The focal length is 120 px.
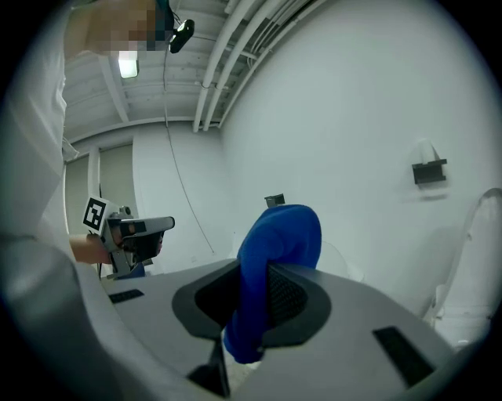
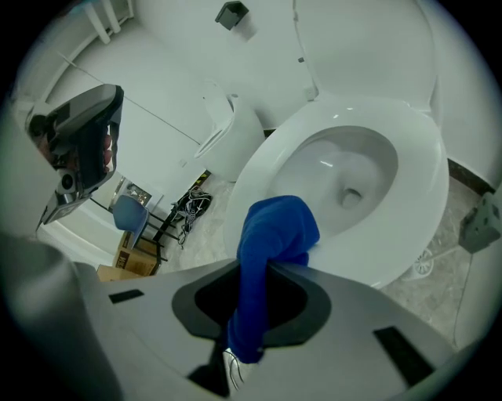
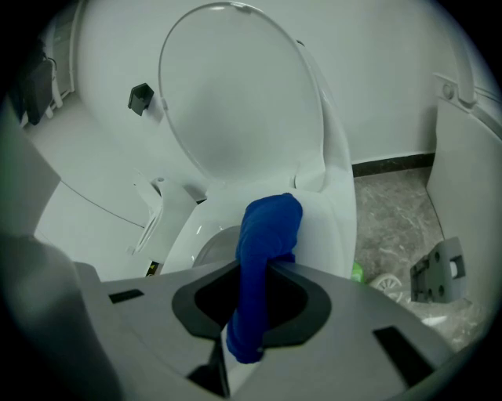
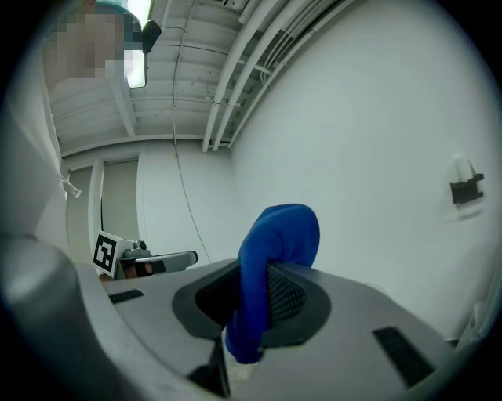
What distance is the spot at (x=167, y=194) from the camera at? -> Roughly 141.6 cm.
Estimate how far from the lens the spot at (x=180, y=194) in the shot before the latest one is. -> Roughly 87.6 cm.
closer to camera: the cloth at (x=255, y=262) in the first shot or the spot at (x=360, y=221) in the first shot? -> The cloth at (x=255, y=262) in the first shot.
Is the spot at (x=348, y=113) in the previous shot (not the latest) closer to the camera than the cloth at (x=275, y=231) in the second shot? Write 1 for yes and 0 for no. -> 0
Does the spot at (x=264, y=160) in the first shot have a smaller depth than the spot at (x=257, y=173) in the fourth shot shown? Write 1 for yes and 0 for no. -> 1
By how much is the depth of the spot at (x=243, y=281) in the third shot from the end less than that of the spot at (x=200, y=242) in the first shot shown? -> 161.2 cm.
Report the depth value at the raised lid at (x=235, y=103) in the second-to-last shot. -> Roughly 17.2 cm.
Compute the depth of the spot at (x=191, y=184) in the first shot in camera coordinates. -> Roughly 168.6 cm.
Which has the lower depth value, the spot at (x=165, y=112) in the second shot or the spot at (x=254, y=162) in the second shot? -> The spot at (x=254, y=162) in the second shot.
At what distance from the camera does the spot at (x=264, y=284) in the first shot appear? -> Roughly 9.0 cm.
